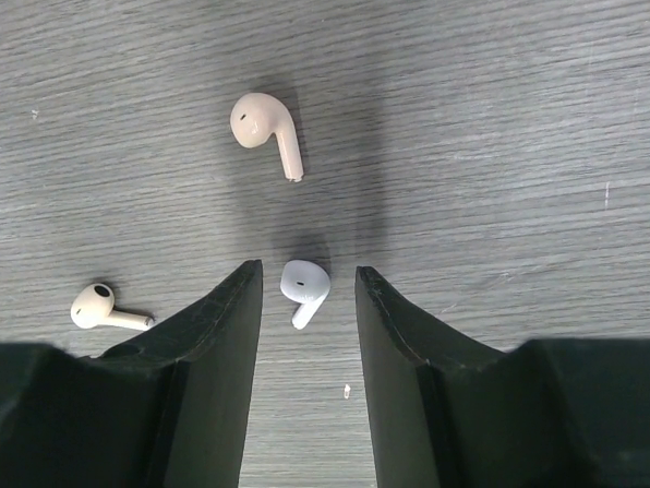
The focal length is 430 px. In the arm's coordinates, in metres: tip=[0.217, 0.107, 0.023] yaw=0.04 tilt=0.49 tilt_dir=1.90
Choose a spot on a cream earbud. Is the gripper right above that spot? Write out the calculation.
Cream earbud: pixel (91, 310)
Where the gripper would land: (308, 272)
Error right in the image ≈ -0.086 m
Error up in the image ≈ -0.023 m
Image right, in the arm's axes = (cos(yaw), sin(yaw)) = (cos(0.04), sin(0.04)) = (0.999, 0.040)
Image up, in the arm's axes = (-sin(yaw), cos(yaw)) = (-0.040, 0.999)
Move = error right × image right + error up × image up = -0.086 × (0.999, 0.040) + (-0.023) × (-0.040, 0.999) = (-0.085, -0.026) m
New position = tip + move = (0.217, 0.107) + (-0.085, -0.026) = (0.132, 0.081) m
Distance to move = √((-0.085)² + (-0.026)²) = 0.089 m
Lined up (within 0.02 m)? 0.089 ≥ 0.02, so no
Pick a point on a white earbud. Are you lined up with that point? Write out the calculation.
White earbud: pixel (259, 116)
Where the gripper would land: (308, 272)
Error right in the image ≈ -0.014 m
Error up in the image ≈ 0.056 m
Image right, in the arm's axes = (cos(yaw), sin(yaw)) = (cos(0.04), sin(0.04)) = (0.999, 0.040)
Image up, in the arm's axes = (-sin(yaw), cos(yaw)) = (-0.040, 0.999)
Move = error right × image right + error up × image up = -0.014 × (0.999, 0.040) + 0.056 × (-0.040, 0.999) = (-0.016, 0.055) m
New position = tip + move = (0.217, 0.107) + (-0.016, 0.055) = (0.201, 0.162) m
Distance to move = √((-0.016)² + 0.055²) = 0.057 m
Lined up (within 0.02 m)? 0.057 ≥ 0.02, so no
